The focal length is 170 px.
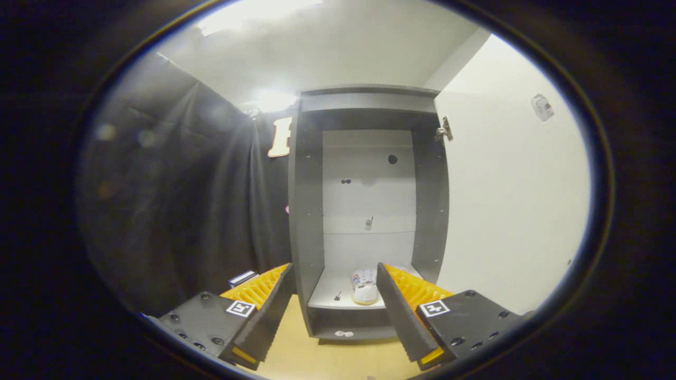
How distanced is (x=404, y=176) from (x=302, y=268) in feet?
1.622

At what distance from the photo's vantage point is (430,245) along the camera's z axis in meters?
0.463

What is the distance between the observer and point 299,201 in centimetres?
36.5

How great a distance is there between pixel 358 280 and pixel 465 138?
50.7cm

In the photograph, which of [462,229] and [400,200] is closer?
[462,229]

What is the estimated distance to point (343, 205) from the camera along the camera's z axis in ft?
2.058

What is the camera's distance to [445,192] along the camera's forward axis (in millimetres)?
376

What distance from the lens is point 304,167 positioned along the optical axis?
403 mm

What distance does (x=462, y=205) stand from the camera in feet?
0.964

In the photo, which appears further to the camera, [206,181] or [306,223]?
[206,181]

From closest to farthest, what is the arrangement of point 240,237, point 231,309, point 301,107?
point 231,309, point 301,107, point 240,237

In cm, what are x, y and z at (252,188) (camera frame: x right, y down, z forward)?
(-50.4, -5.6, 87.4)

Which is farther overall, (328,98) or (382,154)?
(382,154)

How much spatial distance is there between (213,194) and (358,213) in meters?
0.666

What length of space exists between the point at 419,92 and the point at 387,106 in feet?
0.339

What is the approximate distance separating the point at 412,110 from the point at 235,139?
89.9cm

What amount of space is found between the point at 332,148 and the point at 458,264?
1.937 feet

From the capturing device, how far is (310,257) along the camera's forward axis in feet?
1.414

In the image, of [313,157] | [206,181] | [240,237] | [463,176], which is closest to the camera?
[463,176]

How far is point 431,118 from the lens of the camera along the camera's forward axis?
38.1cm

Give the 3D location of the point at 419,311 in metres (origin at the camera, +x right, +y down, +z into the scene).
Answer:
(0.041, 0.070, 0.065)

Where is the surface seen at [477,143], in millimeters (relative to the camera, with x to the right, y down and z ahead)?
(240, -108, 223)

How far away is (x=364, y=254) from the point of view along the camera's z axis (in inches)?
24.30
